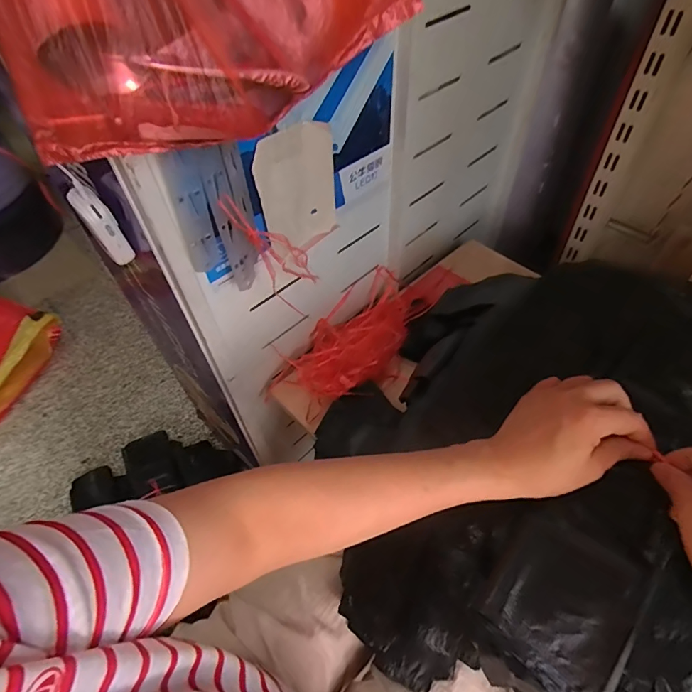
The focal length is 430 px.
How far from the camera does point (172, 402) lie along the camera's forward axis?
1170 mm

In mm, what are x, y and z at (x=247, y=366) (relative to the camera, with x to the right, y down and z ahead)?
(-137, 28, 603)

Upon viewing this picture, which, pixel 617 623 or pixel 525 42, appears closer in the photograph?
pixel 617 623

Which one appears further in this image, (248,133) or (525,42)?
(525,42)

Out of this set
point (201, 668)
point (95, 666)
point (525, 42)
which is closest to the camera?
point (95, 666)

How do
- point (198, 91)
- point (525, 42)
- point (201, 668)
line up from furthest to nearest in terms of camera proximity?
point (525, 42) → point (198, 91) → point (201, 668)

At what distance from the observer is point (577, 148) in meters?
0.92

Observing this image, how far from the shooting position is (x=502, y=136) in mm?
770

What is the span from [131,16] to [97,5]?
0.02 meters

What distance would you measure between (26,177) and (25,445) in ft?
2.80

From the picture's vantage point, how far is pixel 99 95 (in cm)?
27.4

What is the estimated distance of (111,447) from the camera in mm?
1097

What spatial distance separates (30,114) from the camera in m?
0.27

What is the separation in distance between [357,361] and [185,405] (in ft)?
2.24

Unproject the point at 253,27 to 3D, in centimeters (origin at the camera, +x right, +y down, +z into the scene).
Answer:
(-6.3, -21.6, 29.3)

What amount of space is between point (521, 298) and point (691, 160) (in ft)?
1.70

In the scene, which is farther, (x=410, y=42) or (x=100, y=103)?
(x=410, y=42)

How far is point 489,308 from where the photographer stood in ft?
1.79

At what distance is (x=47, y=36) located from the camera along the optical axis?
0.795 ft

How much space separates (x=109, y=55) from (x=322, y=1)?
0.15m

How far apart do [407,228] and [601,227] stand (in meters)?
0.47

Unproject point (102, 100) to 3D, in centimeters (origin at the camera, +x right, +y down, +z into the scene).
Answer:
(-15.6, -15.7, 27.7)

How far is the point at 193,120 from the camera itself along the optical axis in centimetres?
31.3
